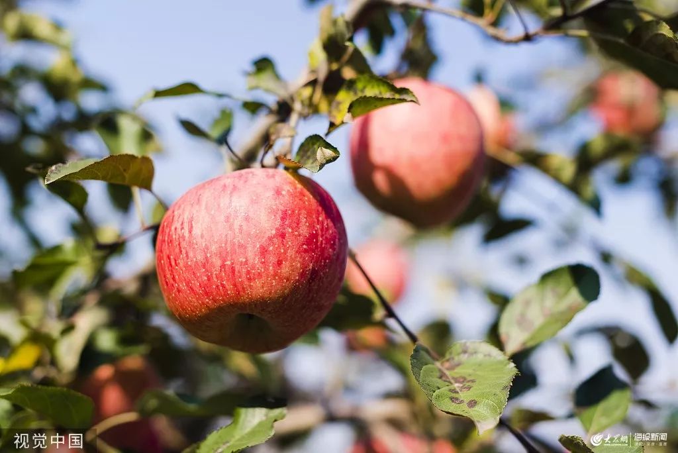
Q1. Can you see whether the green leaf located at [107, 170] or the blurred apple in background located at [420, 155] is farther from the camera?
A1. the blurred apple in background

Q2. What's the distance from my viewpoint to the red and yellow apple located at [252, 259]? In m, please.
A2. 0.415 meters

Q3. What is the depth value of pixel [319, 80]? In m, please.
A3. 0.500 meters

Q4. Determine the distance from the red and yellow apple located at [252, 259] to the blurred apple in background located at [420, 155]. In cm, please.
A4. 17.3 centimeters

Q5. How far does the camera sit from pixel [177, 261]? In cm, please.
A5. 42.7 centimeters

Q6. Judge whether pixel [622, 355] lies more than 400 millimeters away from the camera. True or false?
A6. true

